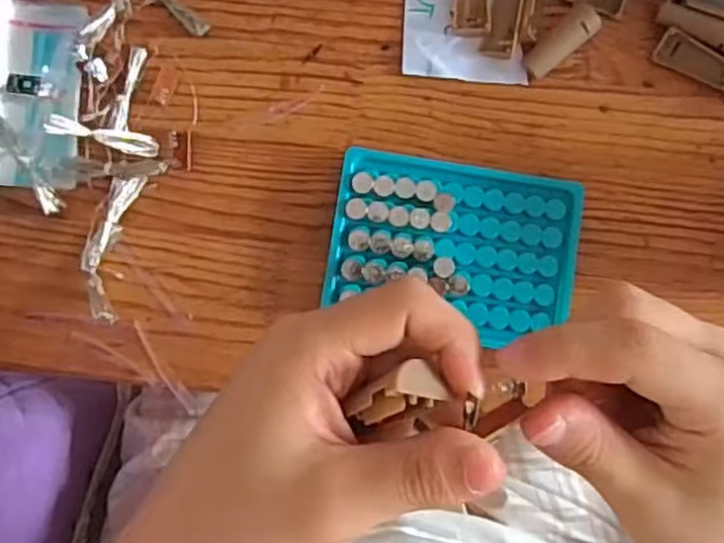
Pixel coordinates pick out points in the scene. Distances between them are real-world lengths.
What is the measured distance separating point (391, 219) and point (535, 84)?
0.12 meters

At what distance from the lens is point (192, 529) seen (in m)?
0.22

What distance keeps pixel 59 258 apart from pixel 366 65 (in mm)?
198

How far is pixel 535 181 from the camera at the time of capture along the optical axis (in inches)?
15.53

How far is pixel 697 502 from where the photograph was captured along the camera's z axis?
21.2 centimetres

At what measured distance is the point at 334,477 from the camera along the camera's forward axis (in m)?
0.20

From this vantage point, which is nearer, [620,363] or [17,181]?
[620,363]

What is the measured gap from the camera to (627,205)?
0.41 metres

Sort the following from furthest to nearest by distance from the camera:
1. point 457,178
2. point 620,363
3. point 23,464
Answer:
point 23,464
point 457,178
point 620,363

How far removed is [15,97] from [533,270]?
0.29 m

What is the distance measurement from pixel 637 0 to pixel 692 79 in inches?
2.23

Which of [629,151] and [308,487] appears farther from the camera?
[629,151]

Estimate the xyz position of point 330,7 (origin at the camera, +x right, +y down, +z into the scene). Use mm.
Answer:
(-18, -152, 409)

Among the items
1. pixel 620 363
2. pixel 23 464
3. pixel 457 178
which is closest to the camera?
pixel 620 363

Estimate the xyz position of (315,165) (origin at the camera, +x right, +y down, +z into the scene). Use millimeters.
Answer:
(-26, -60, 410)

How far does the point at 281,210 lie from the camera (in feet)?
1.35

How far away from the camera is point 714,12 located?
1.238 feet

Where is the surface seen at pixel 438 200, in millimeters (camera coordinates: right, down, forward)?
(42, -39, 389)

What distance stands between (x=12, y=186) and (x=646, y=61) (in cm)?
35.9

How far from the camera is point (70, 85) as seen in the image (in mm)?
403

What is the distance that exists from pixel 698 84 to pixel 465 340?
287 mm

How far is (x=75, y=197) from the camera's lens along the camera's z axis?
16.17 inches

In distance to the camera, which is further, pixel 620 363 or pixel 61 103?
pixel 61 103
